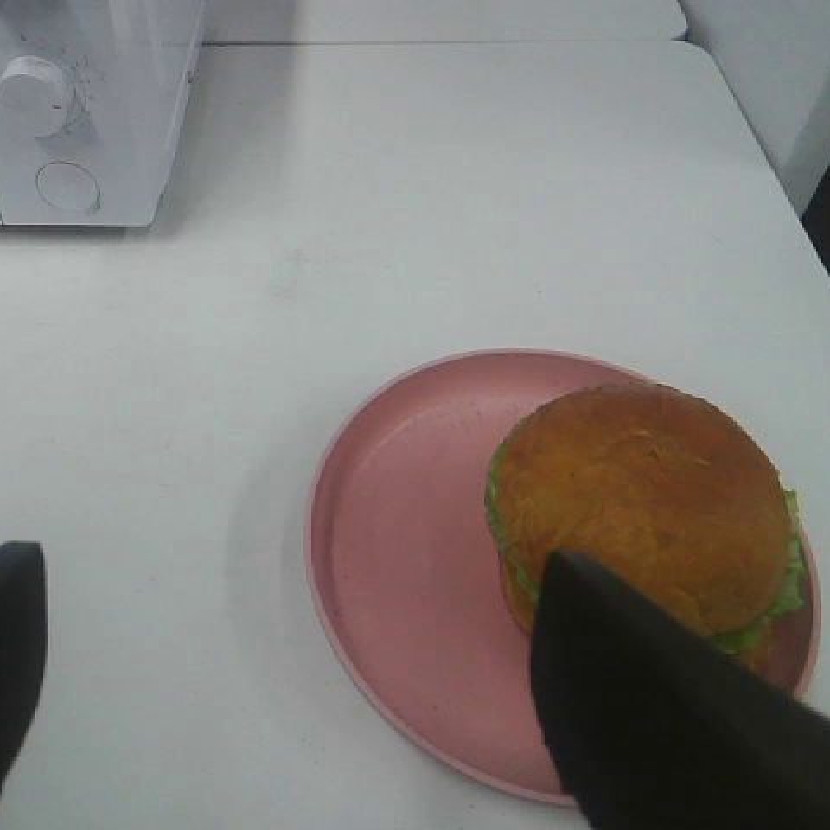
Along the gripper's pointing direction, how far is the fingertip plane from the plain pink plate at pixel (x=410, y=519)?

That'd be 238 mm.

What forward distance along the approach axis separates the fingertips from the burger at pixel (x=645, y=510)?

142 mm from the fingertips.

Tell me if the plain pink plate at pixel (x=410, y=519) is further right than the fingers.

Yes

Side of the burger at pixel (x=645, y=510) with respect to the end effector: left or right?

It's right for the burger at pixel (x=645, y=510).

